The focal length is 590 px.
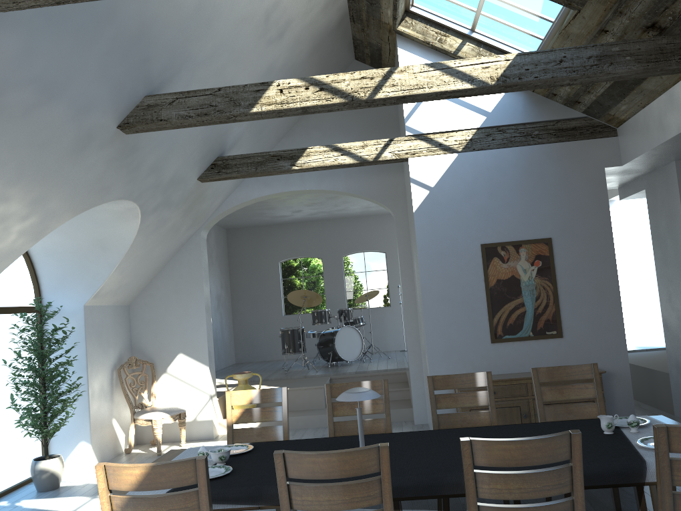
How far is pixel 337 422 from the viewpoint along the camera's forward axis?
4.29 metres

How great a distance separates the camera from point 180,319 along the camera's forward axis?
7.77 meters

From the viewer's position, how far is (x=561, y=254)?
6.21 meters

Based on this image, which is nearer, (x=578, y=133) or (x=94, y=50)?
(x=94, y=50)

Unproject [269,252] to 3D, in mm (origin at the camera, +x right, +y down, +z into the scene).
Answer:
(-1553, -59, 12985)

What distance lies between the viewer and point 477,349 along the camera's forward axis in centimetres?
620

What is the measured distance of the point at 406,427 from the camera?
7.33 metres

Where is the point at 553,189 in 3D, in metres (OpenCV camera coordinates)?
(2.25, -0.70, 6.27)

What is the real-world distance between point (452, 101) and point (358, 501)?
4.99 metres

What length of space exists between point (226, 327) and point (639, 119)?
895 cm

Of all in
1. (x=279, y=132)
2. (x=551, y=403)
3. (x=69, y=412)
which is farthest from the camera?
(x=279, y=132)

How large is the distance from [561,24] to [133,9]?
3658 millimetres

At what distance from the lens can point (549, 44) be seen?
18.8 ft

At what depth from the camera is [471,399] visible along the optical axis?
168 inches

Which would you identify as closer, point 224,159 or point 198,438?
point 224,159

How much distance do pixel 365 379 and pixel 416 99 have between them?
18.2 feet

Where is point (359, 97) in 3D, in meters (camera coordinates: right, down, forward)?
(0.15, -1.20, 4.50)

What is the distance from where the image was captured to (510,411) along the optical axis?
19.0 ft

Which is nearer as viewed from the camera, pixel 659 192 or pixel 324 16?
pixel 324 16

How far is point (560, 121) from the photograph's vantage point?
249 inches

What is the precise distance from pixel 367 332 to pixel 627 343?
16.5ft

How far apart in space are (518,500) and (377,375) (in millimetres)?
6473

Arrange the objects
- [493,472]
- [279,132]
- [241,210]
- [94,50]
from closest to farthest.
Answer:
[493,472]
[94,50]
[279,132]
[241,210]
